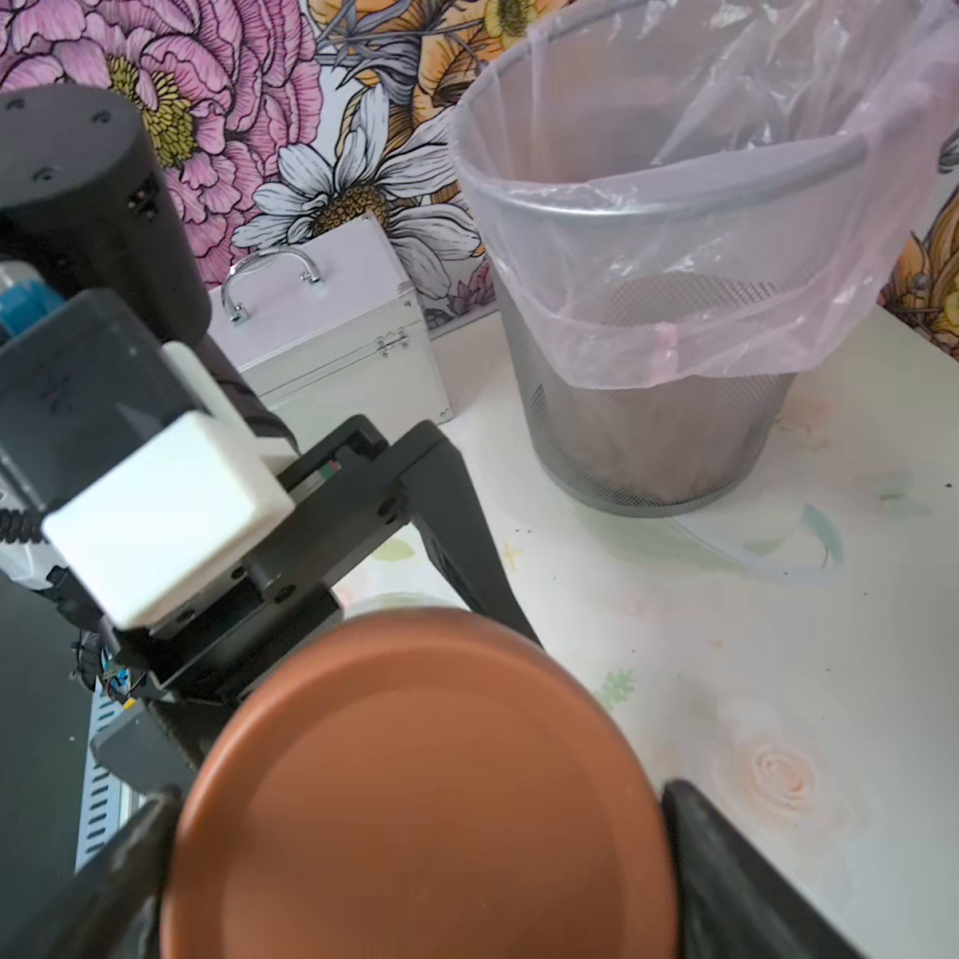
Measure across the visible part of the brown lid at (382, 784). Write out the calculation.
Real size ≈ 6.5 cm
Endpoints: (195, 784), (649, 784)
Size in the image = 649 - 195 = 454 px
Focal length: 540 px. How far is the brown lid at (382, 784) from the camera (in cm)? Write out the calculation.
Distance = focal length * real size / size in the image = 540 * 6.5 / 454 = 7.7 cm
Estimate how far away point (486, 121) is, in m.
0.368
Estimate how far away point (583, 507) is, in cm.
50.1
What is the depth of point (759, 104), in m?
0.361
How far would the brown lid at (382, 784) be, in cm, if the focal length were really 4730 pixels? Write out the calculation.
Distance = focal length * real size / size in the image = 4730 * 6.5 / 454 = 67.7 cm
